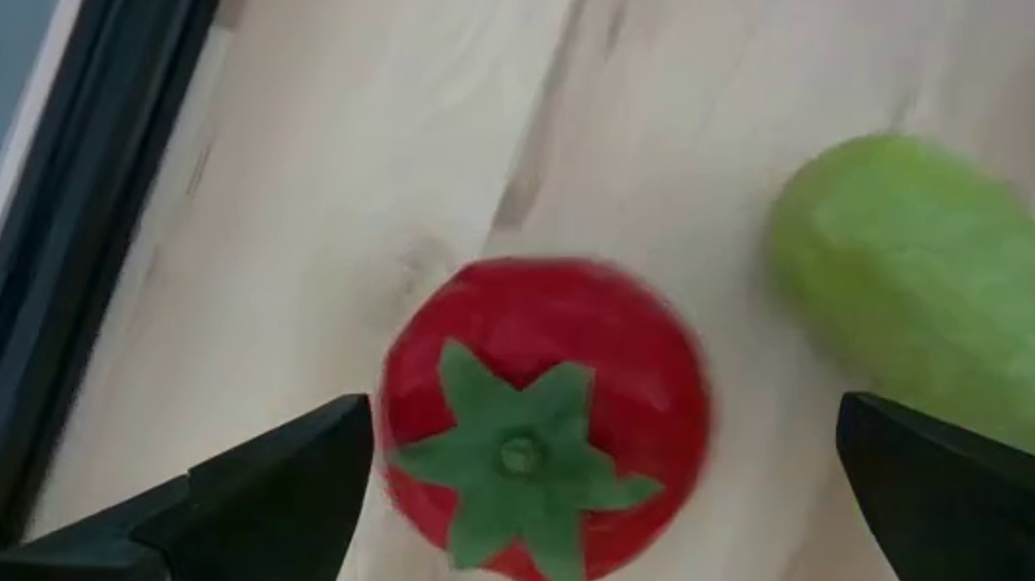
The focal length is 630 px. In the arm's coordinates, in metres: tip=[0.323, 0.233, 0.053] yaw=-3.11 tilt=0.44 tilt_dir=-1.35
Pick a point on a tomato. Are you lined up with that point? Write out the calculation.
Tomato: pixel (543, 427)
Where the gripper would land: (606, 426)
Gap right in the image ≈ -0.010 m
Gap up in the image ≈ 0.000 m
Image right, in the arm's axes = (cos(yaw), sin(yaw)) = (cos(-3.11), sin(-3.11)) = (-1.000, -0.032)
Image up, in the arm's axes = (-sin(yaw), cos(yaw)) = (0.032, -1.000)
Move = gap right × image right + gap up × image up = -0.010 × (-1.000, -0.032) + 0.000 × (0.032, -1.000) = (0.010, 0.000) m
Target = tip + move = (0.323, 0.233) + (0.010, 0.000) = (0.333, 0.233) m
Length of the move = √(0.010² + 0.000²) = 0.010 m
Lined up (within 0.02 m)? 0.010 < 0.02, so yes
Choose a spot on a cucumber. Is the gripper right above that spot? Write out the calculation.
Cucumber: pixel (970, 302)
Where the gripper would land: (606, 426)
Gap right in the image ≈ 0.072 m
Gap up in the image ≈ 0.023 m
Image right, in the arm's axes = (cos(yaw), sin(yaw)) = (cos(-3.11), sin(-3.11)) = (-1.000, -0.032)
Image up, in the arm's axes = (-sin(yaw), cos(yaw)) = (0.032, -1.000)
Move = gap right × image right + gap up × image up = 0.072 × (-1.000, -0.032) + 0.023 × (0.032, -1.000) = (-0.071, -0.025) m
Target = tip + move = (0.323, 0.233) + (-0.071, -0.025) = (0.252, 0.208) m
Length of the move = √((-0.071)² + (-0.025)²) = 0.075 m
Lined up (within 0.02 m)? 0.075 ≥ 0.02, so no
